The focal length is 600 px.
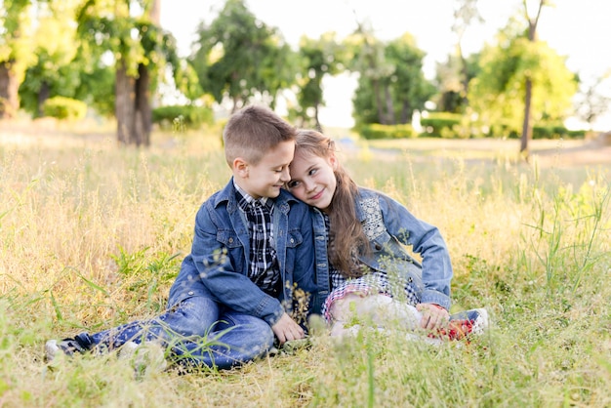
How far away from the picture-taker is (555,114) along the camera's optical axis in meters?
15.0

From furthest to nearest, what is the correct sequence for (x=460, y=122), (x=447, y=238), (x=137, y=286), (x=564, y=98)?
1. (x=460, y=122)
2. (x=564, y=98)
3. (x=447, y=238)
4. (x=137, y=286)

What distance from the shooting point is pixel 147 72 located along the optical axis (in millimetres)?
11266

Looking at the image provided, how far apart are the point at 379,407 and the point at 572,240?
258 cm

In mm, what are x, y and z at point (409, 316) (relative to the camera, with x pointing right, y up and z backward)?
(407, -441, -2334)

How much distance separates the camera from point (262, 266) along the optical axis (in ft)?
10.2

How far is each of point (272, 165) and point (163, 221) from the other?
1.31 m

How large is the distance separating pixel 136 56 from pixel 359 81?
110 feet

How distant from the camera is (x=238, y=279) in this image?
296 cm

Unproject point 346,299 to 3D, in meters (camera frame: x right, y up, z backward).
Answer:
(0.20, -0.46, -2.90)

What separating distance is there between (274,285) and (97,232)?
1.43 m

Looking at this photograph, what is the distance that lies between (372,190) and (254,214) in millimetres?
666

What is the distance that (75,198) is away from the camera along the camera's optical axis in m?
4.23

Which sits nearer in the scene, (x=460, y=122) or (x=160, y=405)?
(x=160, y=405)

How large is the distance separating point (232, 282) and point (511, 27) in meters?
13.0

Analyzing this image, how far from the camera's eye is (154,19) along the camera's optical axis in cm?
1083

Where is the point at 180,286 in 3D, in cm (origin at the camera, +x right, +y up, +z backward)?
(-65, -42, -307)

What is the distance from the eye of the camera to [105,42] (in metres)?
10.1

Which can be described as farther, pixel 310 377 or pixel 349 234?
pixel 349 234

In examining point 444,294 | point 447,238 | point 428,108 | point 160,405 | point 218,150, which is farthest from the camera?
point 428,108

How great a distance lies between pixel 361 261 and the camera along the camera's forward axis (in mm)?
3135

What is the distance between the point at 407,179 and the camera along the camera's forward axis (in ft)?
18.8

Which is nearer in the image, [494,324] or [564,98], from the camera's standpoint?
[494,324]
